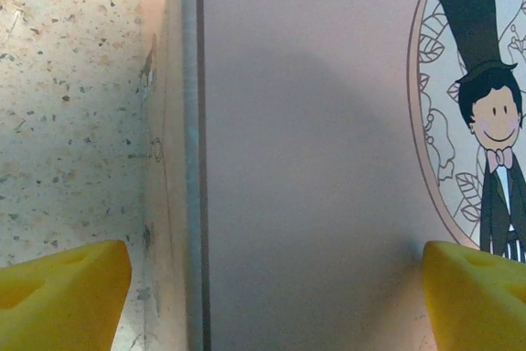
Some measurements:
the 3d offset from hand to the printed couple at [505, 131] in hand frame
(Unit: millimeters)
80 mm to the right, 17 mm up and 42 mm forward to reach the printed couple at [505, 131].
